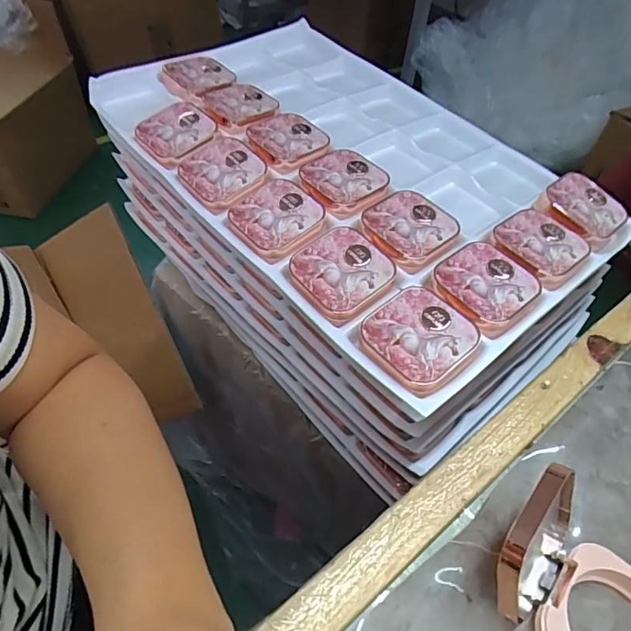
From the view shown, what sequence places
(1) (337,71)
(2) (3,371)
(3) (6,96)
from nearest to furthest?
(2) (3,371), (1) (337,71), (3) (6,96)

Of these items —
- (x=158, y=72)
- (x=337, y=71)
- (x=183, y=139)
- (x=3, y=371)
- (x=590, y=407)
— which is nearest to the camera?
(x=3, y=371)

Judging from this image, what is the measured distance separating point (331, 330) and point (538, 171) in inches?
13.13

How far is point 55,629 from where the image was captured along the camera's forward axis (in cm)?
29.4

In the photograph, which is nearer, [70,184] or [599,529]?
[599,529]

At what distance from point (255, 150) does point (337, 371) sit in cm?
25.2

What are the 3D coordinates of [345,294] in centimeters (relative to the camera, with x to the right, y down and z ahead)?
(2.5, -1.8, 40.3)

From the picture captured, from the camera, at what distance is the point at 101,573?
200 millimetres

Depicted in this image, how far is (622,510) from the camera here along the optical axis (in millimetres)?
332

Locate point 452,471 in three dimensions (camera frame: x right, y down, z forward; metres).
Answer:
(0.091, 0.104, 0.321)

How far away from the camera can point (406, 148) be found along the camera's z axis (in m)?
0.567

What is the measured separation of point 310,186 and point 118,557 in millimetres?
372

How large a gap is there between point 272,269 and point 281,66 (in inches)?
15.43

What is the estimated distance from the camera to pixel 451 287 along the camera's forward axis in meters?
0.407

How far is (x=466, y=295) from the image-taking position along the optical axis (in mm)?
400

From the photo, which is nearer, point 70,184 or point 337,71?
point 337,71

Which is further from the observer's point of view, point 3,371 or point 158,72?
point 158,72

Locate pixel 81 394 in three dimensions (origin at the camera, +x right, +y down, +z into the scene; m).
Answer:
(-0.134, 0.045, 0.276)

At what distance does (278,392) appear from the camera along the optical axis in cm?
60.6

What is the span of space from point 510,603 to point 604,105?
198.6 cm

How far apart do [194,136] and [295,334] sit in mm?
244

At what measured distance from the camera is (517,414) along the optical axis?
353 millimetres

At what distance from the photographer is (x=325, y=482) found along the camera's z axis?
60.4 centimetres
